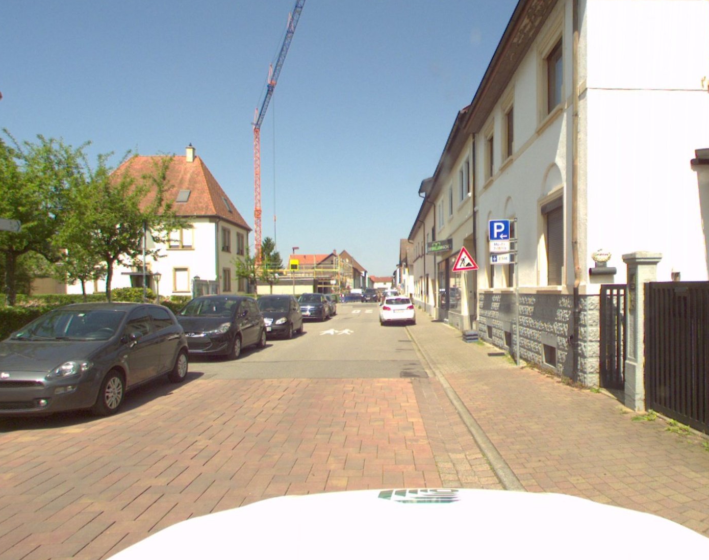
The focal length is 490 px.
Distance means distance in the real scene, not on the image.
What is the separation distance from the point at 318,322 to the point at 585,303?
76.2 feet

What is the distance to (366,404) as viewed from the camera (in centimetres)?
722

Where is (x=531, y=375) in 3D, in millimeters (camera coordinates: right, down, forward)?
(3219, 1694, 8491)

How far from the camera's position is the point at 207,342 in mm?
12078

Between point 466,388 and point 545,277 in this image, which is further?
point 545,277

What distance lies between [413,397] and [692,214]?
200 inches

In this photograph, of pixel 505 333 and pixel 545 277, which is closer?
pixel 545 277

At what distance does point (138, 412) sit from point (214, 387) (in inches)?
76.5

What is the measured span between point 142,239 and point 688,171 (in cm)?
1295

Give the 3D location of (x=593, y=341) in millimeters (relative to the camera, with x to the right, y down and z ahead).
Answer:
(3638, 922, 7048)

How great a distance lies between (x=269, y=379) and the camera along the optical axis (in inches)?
379

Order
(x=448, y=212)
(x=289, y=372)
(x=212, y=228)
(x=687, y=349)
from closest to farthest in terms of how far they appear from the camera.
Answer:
1. (x=687, y=349)
2. (x=289, y=372)
3. (x=448, y=212)
4. (x=212, y=228)

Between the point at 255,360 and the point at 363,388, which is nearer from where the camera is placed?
the point at 363,388

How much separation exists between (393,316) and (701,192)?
17999mm

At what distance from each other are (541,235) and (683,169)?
2791 millimetres

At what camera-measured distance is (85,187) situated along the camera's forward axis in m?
12.7

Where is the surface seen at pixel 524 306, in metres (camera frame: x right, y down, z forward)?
(3.71, 0.56, 10.25)

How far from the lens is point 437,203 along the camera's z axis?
2854 centimetres

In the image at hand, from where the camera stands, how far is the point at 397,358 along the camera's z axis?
12.3m

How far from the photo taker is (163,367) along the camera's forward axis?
8.91 meters

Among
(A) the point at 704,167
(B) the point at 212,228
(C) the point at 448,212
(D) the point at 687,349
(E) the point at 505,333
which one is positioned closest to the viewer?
(D) the point at 687,349

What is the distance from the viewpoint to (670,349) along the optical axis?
5.11 meters

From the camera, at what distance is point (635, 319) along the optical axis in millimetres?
5622
